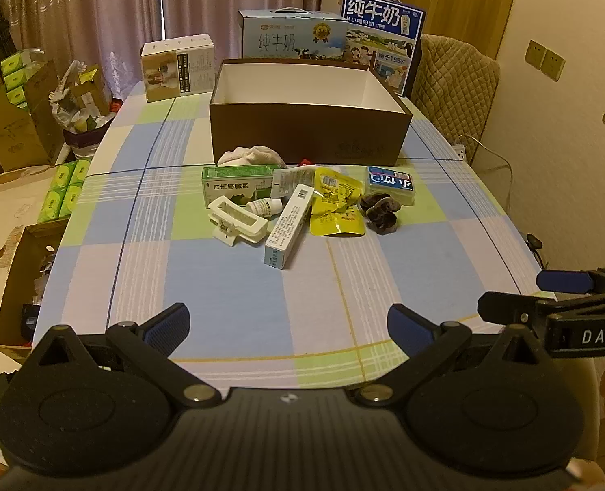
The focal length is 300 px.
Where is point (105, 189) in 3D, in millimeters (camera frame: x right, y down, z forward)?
(-341, -94, 440)

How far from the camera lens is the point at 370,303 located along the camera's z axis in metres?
0.37

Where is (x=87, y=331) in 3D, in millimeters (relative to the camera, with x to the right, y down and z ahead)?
(-258, 108, 289)

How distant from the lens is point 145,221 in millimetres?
408

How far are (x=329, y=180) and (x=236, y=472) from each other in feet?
1.45

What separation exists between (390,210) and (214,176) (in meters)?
0.25

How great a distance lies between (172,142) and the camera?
0.54 meters

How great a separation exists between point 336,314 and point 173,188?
32.4 centimetres

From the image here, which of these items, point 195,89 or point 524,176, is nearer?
point 195,89

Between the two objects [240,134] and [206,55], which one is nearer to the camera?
[240,134]

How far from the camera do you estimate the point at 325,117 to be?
0.46 m

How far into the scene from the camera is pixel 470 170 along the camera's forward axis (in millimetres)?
589

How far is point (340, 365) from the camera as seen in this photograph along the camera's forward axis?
1.025 feet

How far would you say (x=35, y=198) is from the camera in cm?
75.1

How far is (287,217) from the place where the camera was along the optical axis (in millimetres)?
389

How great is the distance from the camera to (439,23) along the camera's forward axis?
72.1 centimetres

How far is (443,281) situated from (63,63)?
2012 millimetres

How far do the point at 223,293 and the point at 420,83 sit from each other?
2.966 ft

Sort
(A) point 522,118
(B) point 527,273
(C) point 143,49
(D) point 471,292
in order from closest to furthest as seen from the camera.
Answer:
(D) point 471,292, (B) point 527,273, (C) point 143,49, (A) point 522,118

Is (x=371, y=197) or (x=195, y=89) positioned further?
(x=195, y=89)

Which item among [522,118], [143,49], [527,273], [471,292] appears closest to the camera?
[471,292]

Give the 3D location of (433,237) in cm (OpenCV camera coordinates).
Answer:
(20.8, -1.1, 44.8)

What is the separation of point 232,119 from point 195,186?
12.3 cm
